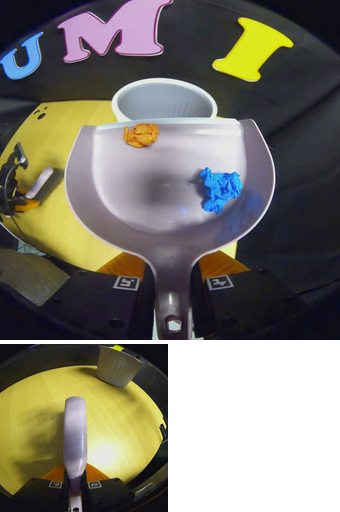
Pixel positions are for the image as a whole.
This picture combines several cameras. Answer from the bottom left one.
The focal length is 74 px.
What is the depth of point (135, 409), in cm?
21.8
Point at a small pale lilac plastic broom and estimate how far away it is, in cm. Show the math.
Position in the image: (75, 437)
Edges: (63, 454), (87, 454)
Apparent span = 87 - 63 = 24 px
Real span ~ 3.5 cm
Depth = focal length * real span / apparent span = 74 * 3.5 / 24 = 10.8 cm
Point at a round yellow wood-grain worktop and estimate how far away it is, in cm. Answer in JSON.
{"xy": [23, 420], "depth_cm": 17.2}
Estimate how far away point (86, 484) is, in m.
0.068
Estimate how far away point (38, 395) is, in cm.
20.3
